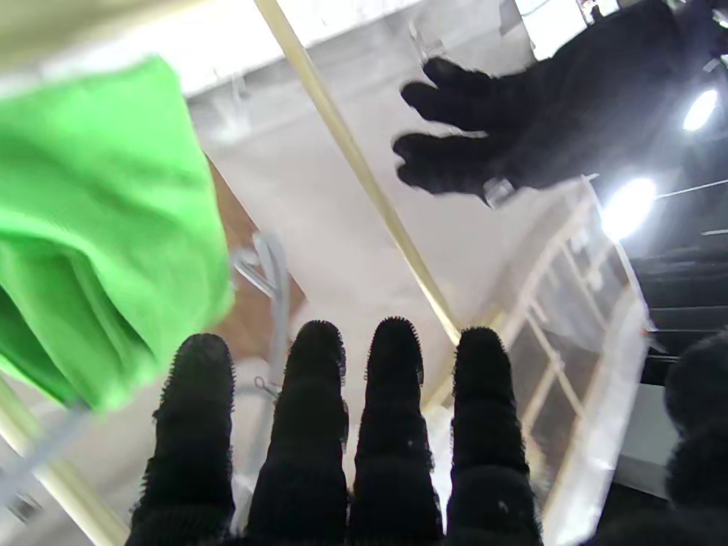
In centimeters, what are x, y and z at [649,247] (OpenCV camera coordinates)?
(248.7, -22.1, 345.5)

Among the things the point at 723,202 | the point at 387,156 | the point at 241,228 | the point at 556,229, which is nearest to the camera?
the point at 241,228

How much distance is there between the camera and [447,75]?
281mm

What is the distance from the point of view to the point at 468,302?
2.516 ft

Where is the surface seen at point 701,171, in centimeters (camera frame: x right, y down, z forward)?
(303.2, -91.1, 353.8)

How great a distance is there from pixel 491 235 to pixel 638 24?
2.205ft

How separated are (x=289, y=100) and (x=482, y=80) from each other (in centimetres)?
41.5

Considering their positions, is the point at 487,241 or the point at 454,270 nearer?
the point at 454,270

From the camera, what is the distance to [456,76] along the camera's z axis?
28.1 cm

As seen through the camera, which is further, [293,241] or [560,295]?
[560,295]

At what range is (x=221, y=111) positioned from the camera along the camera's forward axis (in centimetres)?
55.1

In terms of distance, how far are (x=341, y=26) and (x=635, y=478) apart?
291.8 cm

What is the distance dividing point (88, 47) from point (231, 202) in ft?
0.91

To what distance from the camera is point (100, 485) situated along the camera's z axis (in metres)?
0.42

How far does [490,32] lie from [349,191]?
0.61 metres

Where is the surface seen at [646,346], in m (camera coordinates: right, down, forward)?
(0.848, 0.220, 1.187)

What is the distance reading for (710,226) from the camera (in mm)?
3032

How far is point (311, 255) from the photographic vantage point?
599 mm

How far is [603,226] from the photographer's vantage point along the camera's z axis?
47.59 inches

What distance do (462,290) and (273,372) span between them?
15.39 inches

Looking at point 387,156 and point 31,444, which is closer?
point 31,444

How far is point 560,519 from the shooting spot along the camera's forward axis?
0.79 metres

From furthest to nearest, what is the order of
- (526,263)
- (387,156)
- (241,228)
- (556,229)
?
(556,229)
(526,263)
(387,156)
(241,228)
